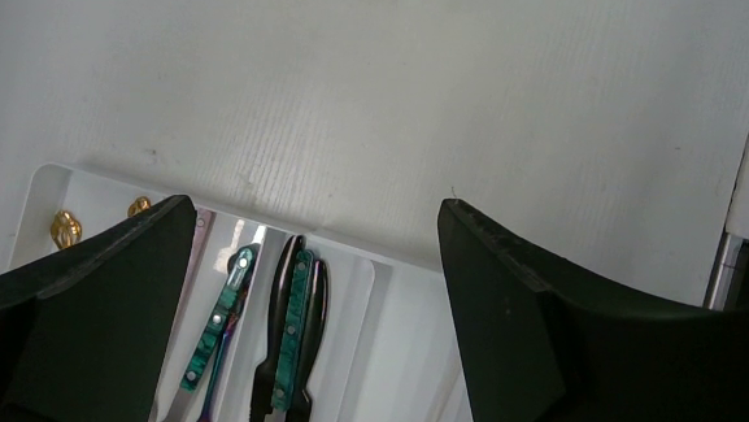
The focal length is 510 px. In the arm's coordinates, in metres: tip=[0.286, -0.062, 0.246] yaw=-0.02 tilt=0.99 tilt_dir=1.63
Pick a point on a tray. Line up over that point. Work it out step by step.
Tray: pixel (409, 352)
Where the gripper would land: (366, 205)
Offset right in the picture ≈ 0.030 m
Offset up in the picture ≈ -0.105 m
Picture right, in the arm's axes = (cos(yaw), sin(yaw)) = (cos(-0.02), sin(-0.02)) = (1.000, -0.020)
Picture up, in the arm's axes = (-sin(yaw), cos(yaw)) = (0.020, 1.000)
Move = offset right × picture right + offset up × picture up = 0.030 × (1.000, -0.020) + (-0.105) × (0.020, 1.000) = (0.028, -0.106) m
New position = tip + move = (0.286, -0.062) + (0.028, -0.106) = (0.314, -0.168) m
Length of the move = √(0.028² + (-0.106)²) = 0.110 m
Lined up before the move (within 0.02 m)? 0.110 ≥ 0.02, so no
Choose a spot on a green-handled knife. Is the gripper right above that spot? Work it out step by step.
Green-handled knife: pixel (292, 329)
Where the gripper would land: (366, 205)
Offset right in the picture ≈ -0.053 m
Offset up in the picture ≈ -0.088 m
Picture right, in the arm's axes = (cos(yaw), sin(yaw)) = (cos(-0.02), sin(-0.02)) = (1.000, -0.020)
Picture up, in the arm's axes = (-sin(yaw), cos(yaw)) = (0.020, 1.000)
Move = offset right × picture right + offset up × picture up = -0.053 × (1.000, -0.020) + (-0.088) × (0.020, 1.000) = (-0.055, -0.087) m
New position = tip + move = (0.286, -0.062) + (-0.055, -0.087) = (0.231, -0.149) m
Length of the move = √((-0.055)² + (-0.087)²) = 0.103 m
Lined up (within 0.02 m)? 0.103 ≥ 0.02, so no
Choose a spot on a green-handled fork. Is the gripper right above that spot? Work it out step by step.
Green-handled fork: pixel (218, 314)
Where the gripper would land: (366, 205)
Offset right in the picture ≈ -0.108 m
Offset up in the picture ≈ -0.079 m
Picture right, in the arm's axes = (cos(yaw), sin(yaw)) = (cos(-0.02), sin(-0.02)) = (1.000, -0.020)
Picture up, in the arm's axes = (-sin(yaw), cos(yaw)) = (0.020, 1.000)
Move = offset right × picture right + offset up × picture up = -0.108 × (1.000, -0.020) + (-0.079) × (0.020, 1.000) = (-0.110, -0.077) m
New position = tip + move = (0.286, -0.062) + (-0.110, -0.077) = (0.176, -0.139) m
Length of the move = √((-0.110)² + (-0.077)²) = 0.134 m
Lined up (within 0.02 m)? 0.134 ≥ 0.02, so no
